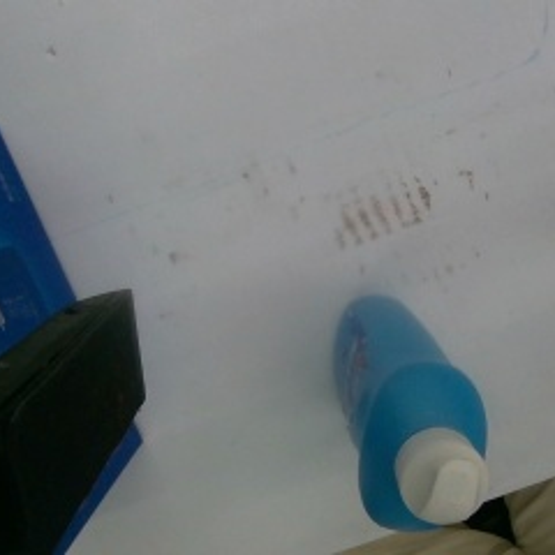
the depth at the white cap? Round it. Tell me briefly.

Close to 7 in.

I'm wondering whether the white cap is less wide than 3 in.

Yes

Give me the depth of the bottle. Round it. Tell me briefly.

I'd say 8 in.

